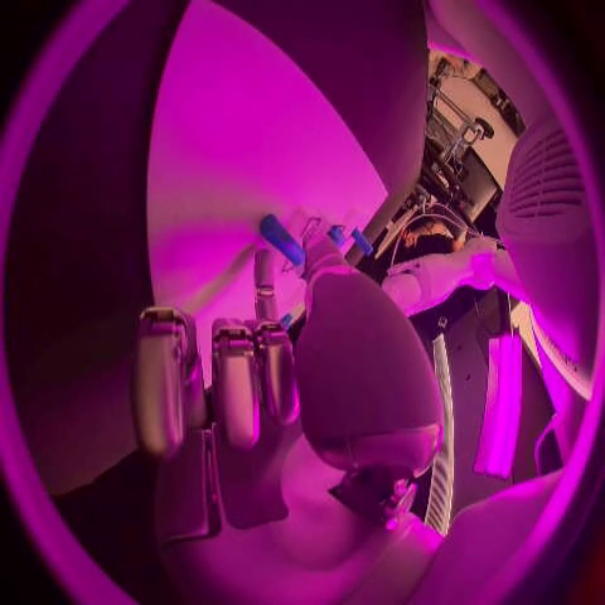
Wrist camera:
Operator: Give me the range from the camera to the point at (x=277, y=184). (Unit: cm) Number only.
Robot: 10.4
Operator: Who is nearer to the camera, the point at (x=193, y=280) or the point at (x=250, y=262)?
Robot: point at (x=193, y=280)
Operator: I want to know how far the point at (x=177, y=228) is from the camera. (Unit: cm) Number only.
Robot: 7.0
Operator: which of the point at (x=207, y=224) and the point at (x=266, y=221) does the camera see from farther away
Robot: point at (x=266, y=221)
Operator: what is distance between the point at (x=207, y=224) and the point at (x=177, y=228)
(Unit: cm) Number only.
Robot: 1.8
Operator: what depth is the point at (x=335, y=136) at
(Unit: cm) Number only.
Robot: 10.4
